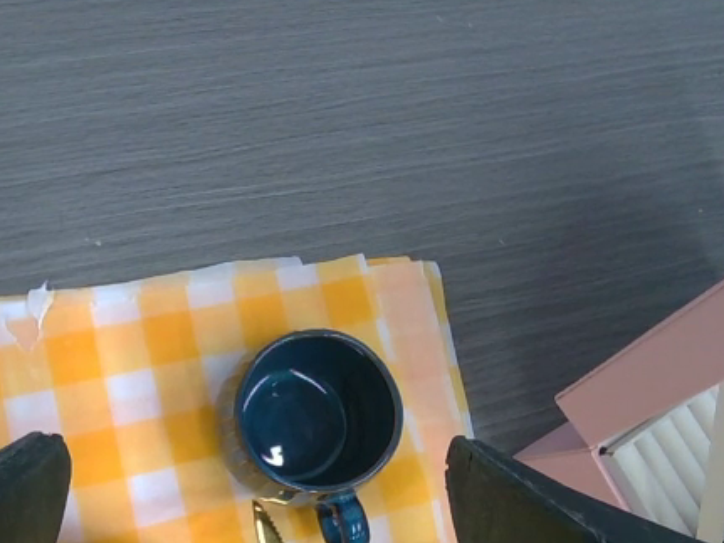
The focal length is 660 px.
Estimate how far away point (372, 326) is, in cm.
36.9
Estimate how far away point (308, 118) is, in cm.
39.5
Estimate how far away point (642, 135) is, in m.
0.443
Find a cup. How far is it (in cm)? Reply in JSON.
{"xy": [311, 414], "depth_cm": 34.9}
